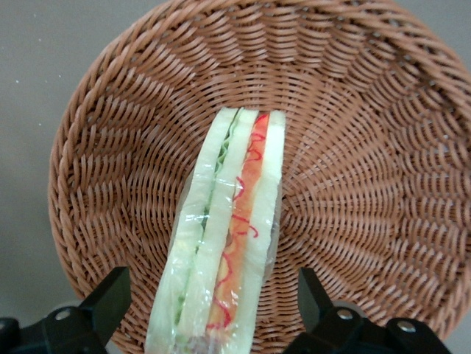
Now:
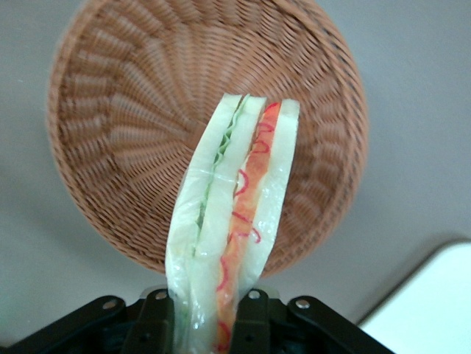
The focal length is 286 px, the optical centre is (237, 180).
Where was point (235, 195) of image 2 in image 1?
moved
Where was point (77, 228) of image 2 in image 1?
[48, 284]
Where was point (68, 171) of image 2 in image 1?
[67, 224]
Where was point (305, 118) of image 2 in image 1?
[391, 207]
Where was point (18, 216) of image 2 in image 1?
out of view
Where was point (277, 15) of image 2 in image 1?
[407, 86]
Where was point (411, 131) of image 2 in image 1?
out of view
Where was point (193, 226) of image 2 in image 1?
moved
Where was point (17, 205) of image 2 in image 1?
out of view
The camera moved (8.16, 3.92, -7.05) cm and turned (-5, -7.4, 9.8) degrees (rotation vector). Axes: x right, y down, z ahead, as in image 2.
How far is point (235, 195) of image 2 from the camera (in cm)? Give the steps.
Match in image 1: it moved, so can't triangulate
Depth by eye ~ 13.8 cm
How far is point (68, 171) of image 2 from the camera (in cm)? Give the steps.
Match in image 1: (67, 224)
Lens distortion: small
Without the rotation = (67, 224) rotated by (5, 7.4, -9.8) degrees = (122, 220)
Shift in x = 122 - 68 = 54 px
Pixels from centre = 122 - 237 = -115 px
Depth = (focal length * move right - pixels from centre * move ahead) / shift = (286 * 8.16 - (-115) * (-7.05)) / 54 = (2333.76 - 810.75) / 54 = 1523.01 / 54 = 28.2 cm
